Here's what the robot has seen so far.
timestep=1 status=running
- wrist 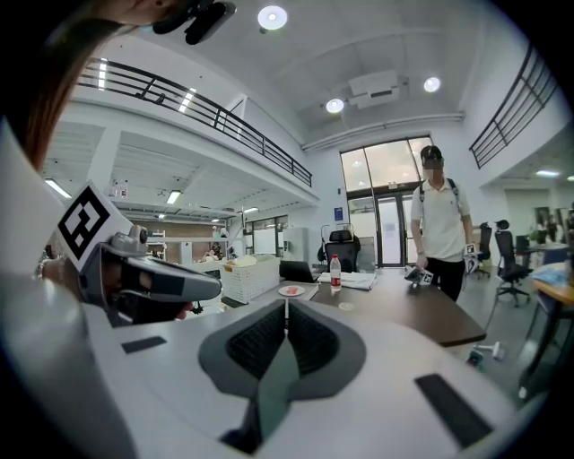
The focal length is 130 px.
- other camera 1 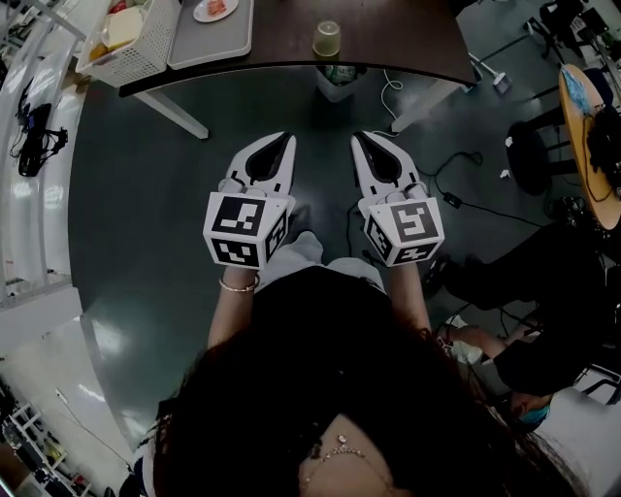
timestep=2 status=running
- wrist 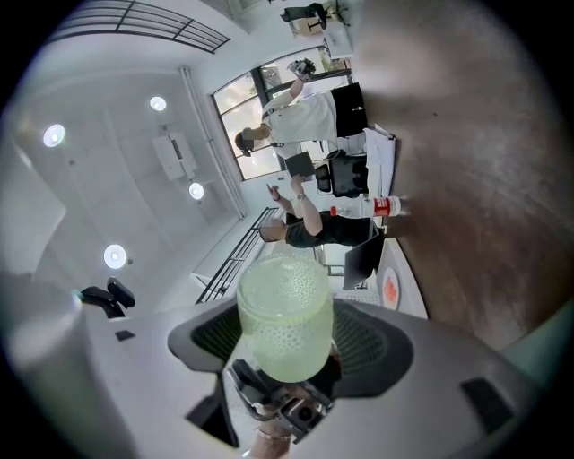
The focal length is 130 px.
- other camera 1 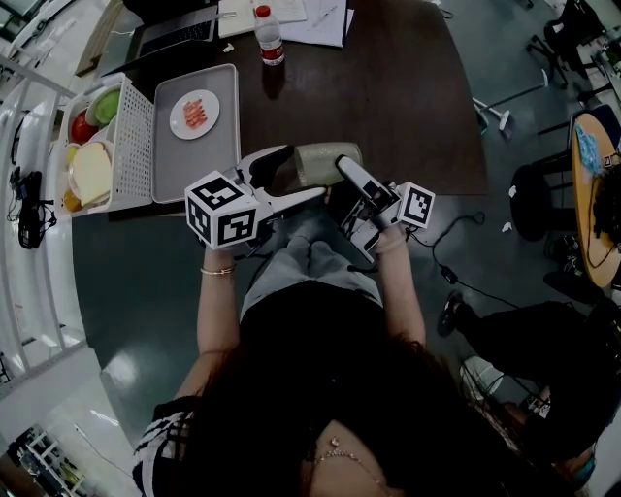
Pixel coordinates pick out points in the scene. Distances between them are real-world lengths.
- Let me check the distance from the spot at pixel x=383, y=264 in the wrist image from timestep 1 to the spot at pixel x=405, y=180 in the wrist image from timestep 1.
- 2.77 m
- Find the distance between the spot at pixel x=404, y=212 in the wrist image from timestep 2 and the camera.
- 0.32 m
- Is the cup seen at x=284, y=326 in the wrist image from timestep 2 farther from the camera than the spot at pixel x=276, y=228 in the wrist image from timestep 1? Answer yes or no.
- No
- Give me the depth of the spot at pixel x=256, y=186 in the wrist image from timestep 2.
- 4.59 m
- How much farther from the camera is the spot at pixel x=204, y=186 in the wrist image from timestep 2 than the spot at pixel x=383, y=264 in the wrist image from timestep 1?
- 0.61 m
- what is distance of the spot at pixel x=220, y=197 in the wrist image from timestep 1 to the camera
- 3.88 m
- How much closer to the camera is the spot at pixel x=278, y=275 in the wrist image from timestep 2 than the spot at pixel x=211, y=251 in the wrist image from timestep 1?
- 4.76 m
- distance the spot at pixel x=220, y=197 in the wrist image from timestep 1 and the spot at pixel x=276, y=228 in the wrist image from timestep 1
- 2.62 m
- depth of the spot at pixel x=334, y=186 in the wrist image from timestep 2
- 1.55 m
